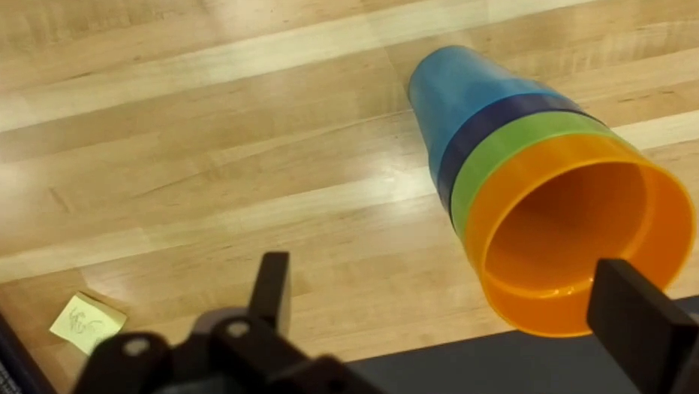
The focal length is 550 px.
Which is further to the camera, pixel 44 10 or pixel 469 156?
pixel 44 10

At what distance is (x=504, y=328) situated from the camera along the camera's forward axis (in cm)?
55.4

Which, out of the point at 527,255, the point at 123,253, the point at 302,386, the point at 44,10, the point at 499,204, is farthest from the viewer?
the point at 123,253

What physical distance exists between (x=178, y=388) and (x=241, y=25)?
338mm

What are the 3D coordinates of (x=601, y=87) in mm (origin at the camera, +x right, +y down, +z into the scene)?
(200, -86, 443)

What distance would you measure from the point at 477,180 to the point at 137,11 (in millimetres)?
278

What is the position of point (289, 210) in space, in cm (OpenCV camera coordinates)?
(-5.2, 1.2, 47.3)

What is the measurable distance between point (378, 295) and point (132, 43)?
0.989 feet

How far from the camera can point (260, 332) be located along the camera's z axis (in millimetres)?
111

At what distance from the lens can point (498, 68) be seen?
0.350 meters

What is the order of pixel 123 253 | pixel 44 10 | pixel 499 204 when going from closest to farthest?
1. pixel 499 204
2. pixel 44 10
3. pixel 123 253

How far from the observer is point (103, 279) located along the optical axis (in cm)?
49.1

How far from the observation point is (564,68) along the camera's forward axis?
1.422 ft

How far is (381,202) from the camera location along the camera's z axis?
476mm

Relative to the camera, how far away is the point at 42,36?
392mm

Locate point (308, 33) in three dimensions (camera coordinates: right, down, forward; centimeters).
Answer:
(-3.0, -11.9, 40.6)

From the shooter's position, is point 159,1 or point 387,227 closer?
point 159,1

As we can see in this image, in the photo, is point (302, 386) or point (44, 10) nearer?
point (302, 386)

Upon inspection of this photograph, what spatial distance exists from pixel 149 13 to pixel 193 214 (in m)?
0.163

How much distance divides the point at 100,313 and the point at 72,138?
6.41 inches

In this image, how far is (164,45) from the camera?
402 millimetres

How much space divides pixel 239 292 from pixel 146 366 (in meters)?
0.421

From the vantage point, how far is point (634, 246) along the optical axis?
0.276m
